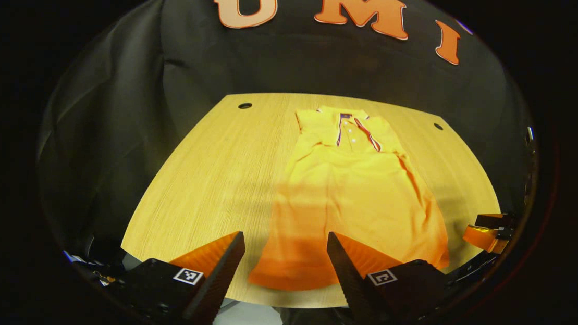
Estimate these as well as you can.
### How far does pixel x=229, y=73 lie from the point of view of this shot? Reply in plain English.
Measured from the camera, pixel x=229, y=73 is 60.5 centimetres away.

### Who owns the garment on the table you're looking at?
I can't tell who owns it from the photo.

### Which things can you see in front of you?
I can see a wooden tabletop, a yellow-orange garment, orange letters, dark fabric and gripper fingers.

### The tabletop near x=212, y=183 and pixel x=208, y=191: distance? Reply in plain English.
The estimated distance from pixel x=208, y=191 to the tabletop near x=212, y=183 is 2.2 centimetres.

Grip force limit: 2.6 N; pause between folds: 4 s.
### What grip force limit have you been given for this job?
My grip force limit is 2.6 N.

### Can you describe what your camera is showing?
A yellow-orange collared garment is laid out on a light wooden table, with gripper fingers in the foreground and orange letters against a dark backdrop.

### Along the camera's viewing axis, how much farther is pixel x=238, y=71 than the tabletop near x=212, y=183? Reply in plain English.
The extra depth of pixel x=238, y=71 over the tabletop near x=212, y=183 is 29.7 centimetres.

